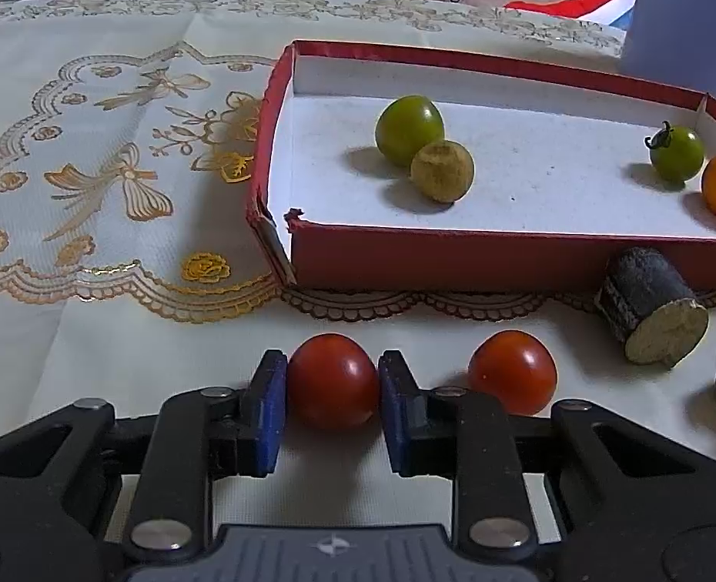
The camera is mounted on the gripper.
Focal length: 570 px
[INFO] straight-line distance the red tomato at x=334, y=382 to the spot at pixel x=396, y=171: 6.0 in
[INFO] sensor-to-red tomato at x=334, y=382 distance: 5.9 in
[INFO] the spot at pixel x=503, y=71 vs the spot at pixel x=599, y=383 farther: the spot at pixel x=503, y=71
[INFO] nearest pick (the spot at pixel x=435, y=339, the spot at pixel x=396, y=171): the spot at pixel x=435, y=339
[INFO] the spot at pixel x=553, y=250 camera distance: 7.7 in
